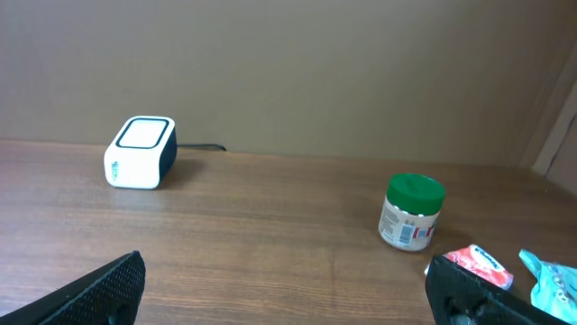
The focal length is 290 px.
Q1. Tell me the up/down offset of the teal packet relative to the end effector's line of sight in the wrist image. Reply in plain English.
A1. 173 mm down relative to the gripper axis.

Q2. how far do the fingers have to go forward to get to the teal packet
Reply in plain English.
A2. 144 mm.

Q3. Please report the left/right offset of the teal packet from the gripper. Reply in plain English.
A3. Should be 272 mm to the right.

